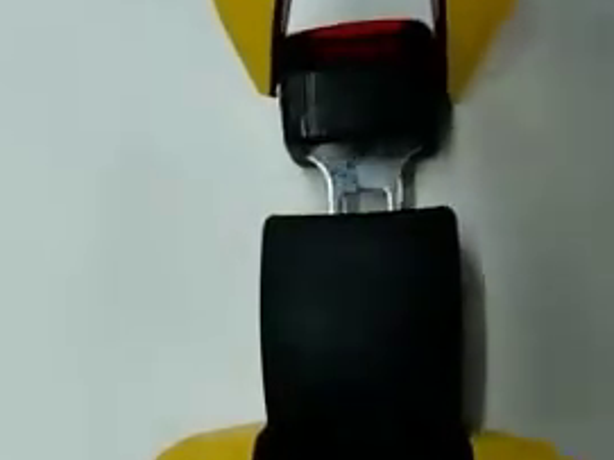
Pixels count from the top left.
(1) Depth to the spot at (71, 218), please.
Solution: I'd say 177 millimetres.
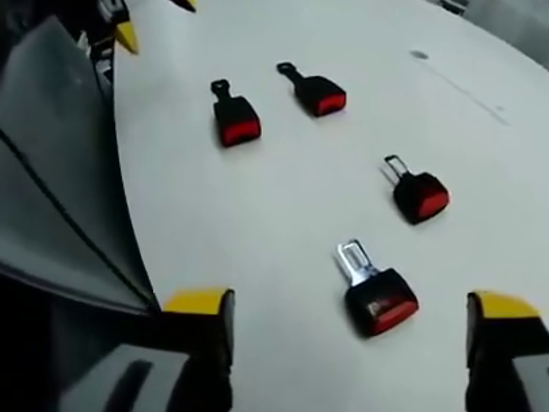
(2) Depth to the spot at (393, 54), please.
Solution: I'd say 494 millimetres.
